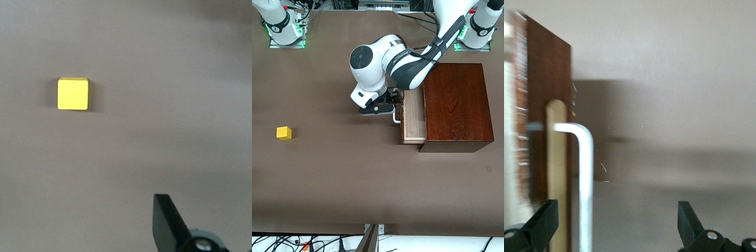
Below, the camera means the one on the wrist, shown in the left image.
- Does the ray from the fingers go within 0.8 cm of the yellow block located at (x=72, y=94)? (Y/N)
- N.
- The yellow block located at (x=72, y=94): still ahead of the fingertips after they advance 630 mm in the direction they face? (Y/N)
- N.
